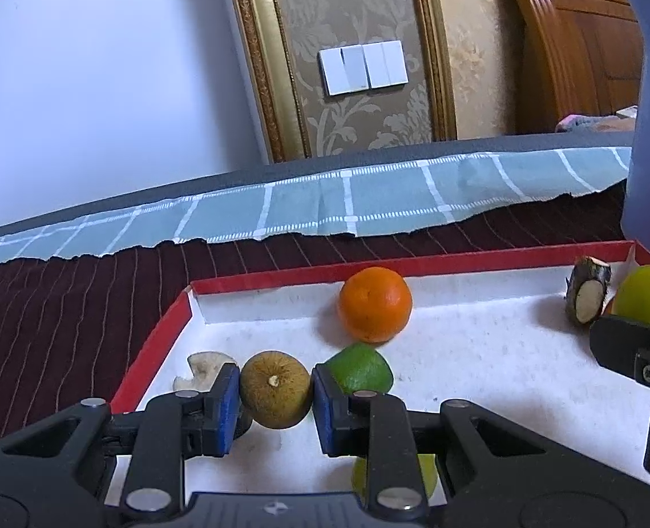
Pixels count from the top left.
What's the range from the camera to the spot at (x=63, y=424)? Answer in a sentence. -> The depth of the spot at (x=63, y=424) is 3.1 inches.
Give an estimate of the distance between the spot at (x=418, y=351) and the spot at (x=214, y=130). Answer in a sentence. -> The real-world distance between the spot at (x=418, y=351) and the spot at (x=214, y=130) is approximately 28.5 inches.
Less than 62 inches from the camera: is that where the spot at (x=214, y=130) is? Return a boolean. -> True
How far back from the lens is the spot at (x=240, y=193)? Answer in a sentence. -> Looking through the camera, the spot at (x=240, y=193) is about 19.6 inches away.
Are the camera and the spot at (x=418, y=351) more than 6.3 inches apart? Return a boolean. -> True
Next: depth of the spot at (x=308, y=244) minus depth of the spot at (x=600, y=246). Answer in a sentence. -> The front-to-back separation from the spot at (x=600, y=246) back to the spot at (x=308, y=244) is 4.5 inches.
